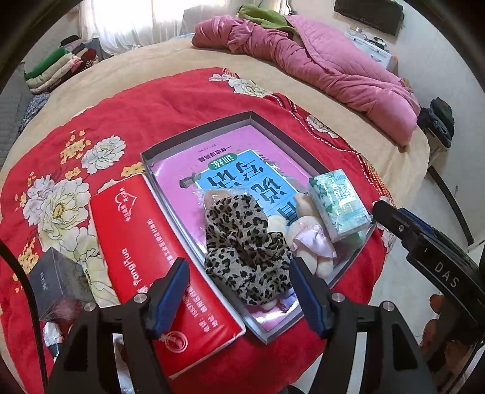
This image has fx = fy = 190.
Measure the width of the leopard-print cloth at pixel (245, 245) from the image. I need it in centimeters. 8.3cm.
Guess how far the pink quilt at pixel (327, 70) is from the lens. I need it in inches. 17.5in.
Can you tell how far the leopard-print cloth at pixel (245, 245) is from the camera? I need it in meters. 0.155m.
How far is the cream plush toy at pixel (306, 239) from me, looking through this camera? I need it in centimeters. 18.1cm.
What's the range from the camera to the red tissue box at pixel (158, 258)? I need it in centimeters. 12.9cm.
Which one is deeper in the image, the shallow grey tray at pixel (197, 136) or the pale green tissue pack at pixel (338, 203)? The shallow grey tray.
